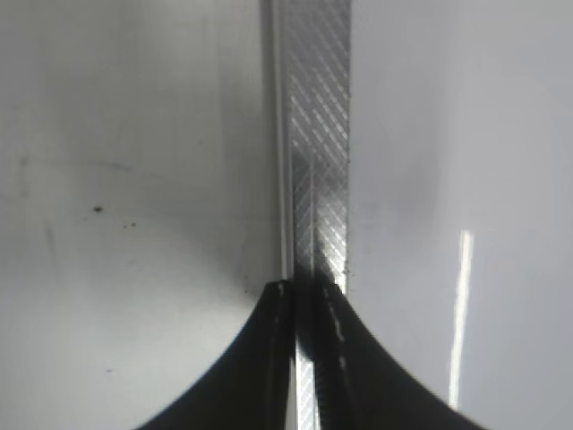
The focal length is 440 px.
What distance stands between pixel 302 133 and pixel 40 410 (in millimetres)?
100

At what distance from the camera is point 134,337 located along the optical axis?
0.385 feet

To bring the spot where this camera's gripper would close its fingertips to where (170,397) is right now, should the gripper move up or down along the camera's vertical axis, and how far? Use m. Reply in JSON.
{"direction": "down", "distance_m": 0.020}

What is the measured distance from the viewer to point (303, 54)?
9.9 centimetres

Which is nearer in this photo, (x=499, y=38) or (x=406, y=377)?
(x=406, y=377)

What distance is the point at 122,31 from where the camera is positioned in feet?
0.316

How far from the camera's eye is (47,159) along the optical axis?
100 millimetres

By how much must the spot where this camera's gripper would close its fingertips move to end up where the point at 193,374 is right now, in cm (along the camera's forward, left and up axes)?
(0.4, 2.9, -1.3)

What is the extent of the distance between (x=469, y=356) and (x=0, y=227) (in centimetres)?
13.8

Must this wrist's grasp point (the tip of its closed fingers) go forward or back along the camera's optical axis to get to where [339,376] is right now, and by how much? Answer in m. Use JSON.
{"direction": "back", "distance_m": 0.044}

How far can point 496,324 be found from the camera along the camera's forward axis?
143mm

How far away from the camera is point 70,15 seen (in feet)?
0.306

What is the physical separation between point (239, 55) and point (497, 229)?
3.57 inches

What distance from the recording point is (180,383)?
125 mm

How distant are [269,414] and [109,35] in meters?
0.082

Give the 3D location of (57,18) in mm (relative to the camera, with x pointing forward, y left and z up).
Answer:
(93, 48, 38)

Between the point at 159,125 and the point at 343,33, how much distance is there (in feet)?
0.156

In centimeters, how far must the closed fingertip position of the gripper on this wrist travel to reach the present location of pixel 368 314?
2.4

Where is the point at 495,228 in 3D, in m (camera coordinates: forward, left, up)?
(0.133, -0.062, -0.009)

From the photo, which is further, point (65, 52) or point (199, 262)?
point (199, 262)

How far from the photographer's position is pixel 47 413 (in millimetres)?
118

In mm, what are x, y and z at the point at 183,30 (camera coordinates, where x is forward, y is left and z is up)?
(99, 23, 38)

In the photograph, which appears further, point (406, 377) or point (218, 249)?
point (218, 249)

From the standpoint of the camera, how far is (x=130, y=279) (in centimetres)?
11.2

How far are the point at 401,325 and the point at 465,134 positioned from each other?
5.8 centimetres
